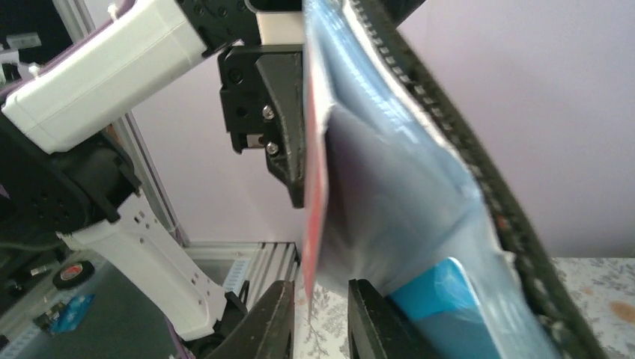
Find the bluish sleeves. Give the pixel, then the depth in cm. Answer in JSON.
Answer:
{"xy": [389, 194], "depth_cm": 6.7}

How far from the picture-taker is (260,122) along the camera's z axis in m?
0.187

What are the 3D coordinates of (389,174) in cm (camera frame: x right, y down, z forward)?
(1.4, -0.2, 6.4)

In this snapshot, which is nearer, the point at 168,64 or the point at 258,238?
the point at 168,64

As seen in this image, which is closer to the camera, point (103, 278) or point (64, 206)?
point (64, 206)

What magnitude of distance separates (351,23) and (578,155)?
0.669 metres

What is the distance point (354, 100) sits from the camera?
0.063 m

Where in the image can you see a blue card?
(442,307)

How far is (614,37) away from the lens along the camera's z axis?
0.465 metres

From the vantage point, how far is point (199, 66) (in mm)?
577

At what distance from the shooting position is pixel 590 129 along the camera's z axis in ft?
1.750

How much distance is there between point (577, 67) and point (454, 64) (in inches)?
7.25

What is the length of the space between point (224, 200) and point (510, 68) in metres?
0.606

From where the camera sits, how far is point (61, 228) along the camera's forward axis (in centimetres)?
30.7

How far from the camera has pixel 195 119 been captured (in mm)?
631

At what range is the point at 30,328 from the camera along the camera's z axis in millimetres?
637

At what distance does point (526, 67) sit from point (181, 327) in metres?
0.625

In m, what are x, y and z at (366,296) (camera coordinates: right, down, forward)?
(0.012, 0.028, 0.079)

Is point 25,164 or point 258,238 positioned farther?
point 258,238
